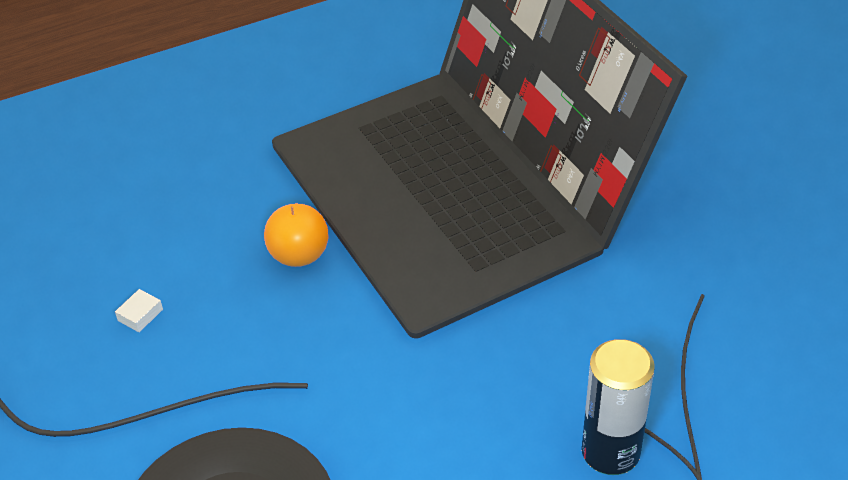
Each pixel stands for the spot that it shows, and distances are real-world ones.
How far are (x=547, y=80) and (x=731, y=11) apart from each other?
38.2cm

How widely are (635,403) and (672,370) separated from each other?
0.557 ft

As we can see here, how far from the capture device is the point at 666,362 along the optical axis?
1.185m

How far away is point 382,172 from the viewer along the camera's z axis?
1.368 m

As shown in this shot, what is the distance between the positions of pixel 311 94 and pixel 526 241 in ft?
1.188

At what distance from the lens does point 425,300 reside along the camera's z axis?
1.234 metres

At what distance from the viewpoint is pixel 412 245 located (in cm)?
128.8

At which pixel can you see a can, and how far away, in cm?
[616,406], 102.1 cm

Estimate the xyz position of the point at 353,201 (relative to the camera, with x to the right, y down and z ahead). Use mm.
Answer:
(-77, -42, 1337)

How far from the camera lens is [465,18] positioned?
1.431 meters

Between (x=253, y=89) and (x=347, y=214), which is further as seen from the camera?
(x=253, y=89)

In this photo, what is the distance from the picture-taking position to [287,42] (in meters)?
1.560

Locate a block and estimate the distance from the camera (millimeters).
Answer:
[139,310], 1235 millimeters

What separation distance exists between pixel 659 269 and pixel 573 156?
149 millimetres

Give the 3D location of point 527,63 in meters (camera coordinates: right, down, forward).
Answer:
(0.113, -0.193, 1.346)

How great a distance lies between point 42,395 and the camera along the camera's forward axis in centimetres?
118.4

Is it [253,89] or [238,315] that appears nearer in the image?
[238,315]

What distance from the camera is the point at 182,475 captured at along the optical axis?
1.103 metres
